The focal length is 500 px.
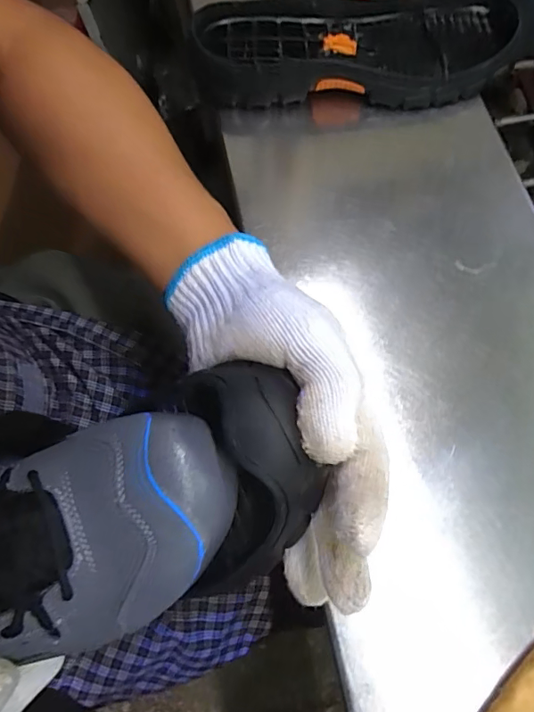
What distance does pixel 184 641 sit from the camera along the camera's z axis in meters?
0.407

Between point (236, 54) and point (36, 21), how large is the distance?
0.184 meters

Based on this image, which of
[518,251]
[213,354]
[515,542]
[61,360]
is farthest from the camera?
[61,360]

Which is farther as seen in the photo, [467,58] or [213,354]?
[467,58]

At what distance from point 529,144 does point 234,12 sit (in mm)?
514

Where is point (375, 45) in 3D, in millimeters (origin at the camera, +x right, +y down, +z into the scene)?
(101, -288, 461)

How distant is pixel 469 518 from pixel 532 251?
0.727 feet

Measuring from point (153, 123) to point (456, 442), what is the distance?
0.288 meters

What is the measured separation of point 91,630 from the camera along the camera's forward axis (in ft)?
0.806

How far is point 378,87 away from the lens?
1.412ft

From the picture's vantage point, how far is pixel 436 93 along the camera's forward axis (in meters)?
0.435

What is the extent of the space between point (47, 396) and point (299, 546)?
0.273 metres

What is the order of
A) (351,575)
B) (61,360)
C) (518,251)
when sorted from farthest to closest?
(61,360) > (518,251) > (351,575)

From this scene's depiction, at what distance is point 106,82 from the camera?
1.007 feet

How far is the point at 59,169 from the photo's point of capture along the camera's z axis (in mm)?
317

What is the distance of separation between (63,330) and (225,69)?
0.266m

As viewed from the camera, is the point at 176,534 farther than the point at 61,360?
No

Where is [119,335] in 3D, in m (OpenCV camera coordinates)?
(-0.135, -0.019, 0.466)

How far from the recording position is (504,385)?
0.353 m

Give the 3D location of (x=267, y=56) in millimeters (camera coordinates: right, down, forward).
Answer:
(0, -259, 435)

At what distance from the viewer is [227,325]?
0.255 meters

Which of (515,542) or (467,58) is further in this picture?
(467,58)

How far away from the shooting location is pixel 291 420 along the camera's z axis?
0.730 feet
